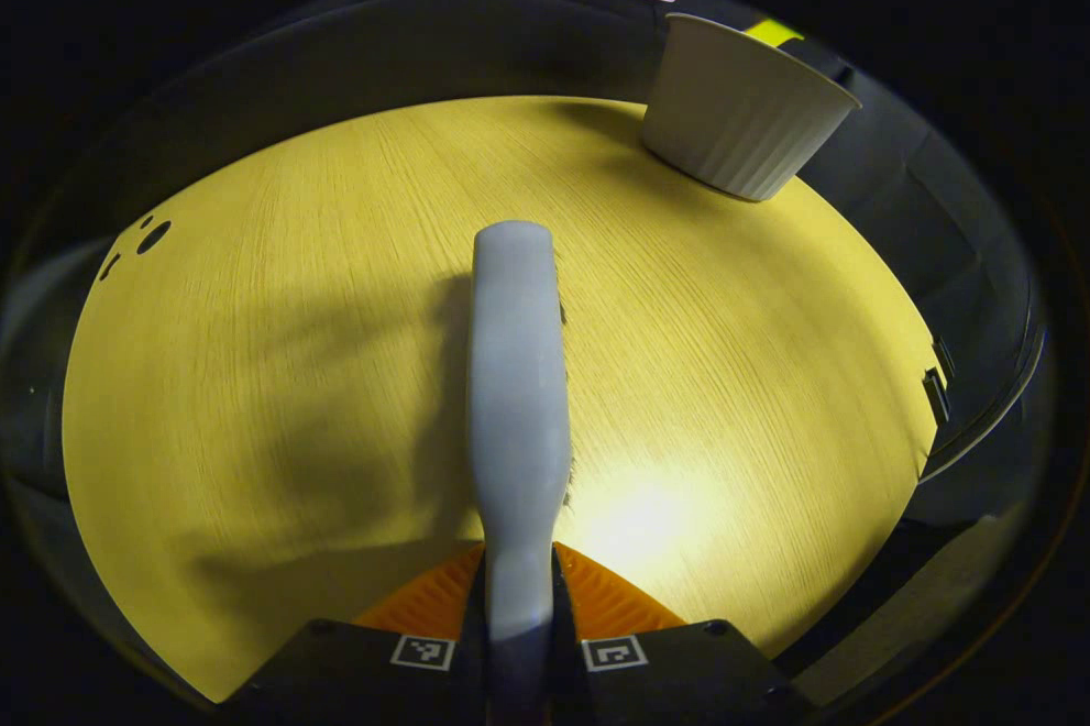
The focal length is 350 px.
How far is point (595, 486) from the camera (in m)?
0.150
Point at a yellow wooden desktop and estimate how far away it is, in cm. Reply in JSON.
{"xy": [257, 374], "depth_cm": 15.0}
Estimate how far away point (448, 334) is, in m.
0.167
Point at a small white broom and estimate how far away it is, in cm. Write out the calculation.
Pixel: (515, 387)
Opposite edges: (478, 503), (563, 500)
Size in the image = √((563 - 478)² + (503 - 500)²) = 85 px
Real size ≈ 2.8 cm
Depth = focal length × real size / size in the image = 350 × 2.8 / 85 = 11.5 cm
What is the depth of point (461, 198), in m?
0.203
